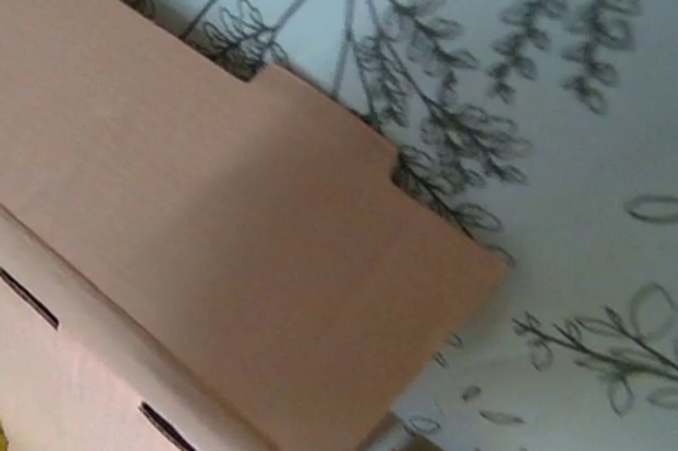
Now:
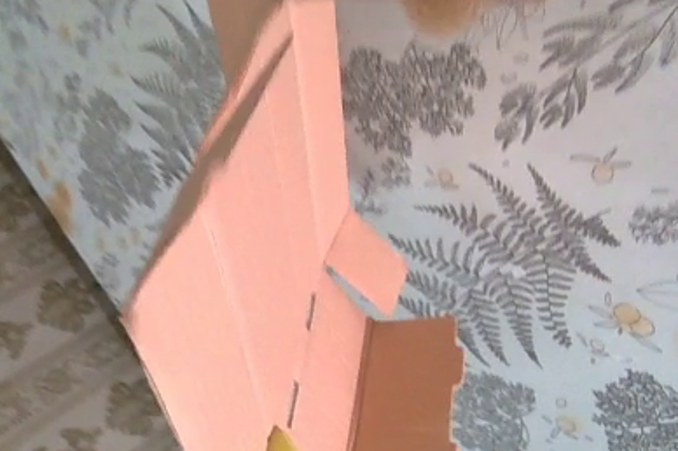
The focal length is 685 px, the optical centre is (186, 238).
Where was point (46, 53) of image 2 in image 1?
out of view
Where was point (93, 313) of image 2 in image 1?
out of view
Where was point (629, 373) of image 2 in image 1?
out of view
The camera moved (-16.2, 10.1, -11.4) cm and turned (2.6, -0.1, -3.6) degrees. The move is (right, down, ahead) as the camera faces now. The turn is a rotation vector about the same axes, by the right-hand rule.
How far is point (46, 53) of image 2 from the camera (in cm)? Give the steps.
Same point in image 1: out of view, so can't triangulate
Depth by eye ≈ 59.3 cm
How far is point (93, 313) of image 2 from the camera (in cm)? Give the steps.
Same point in image 1: out of view, so can't triangulate
Depth by eye ≈ 80.3 cm
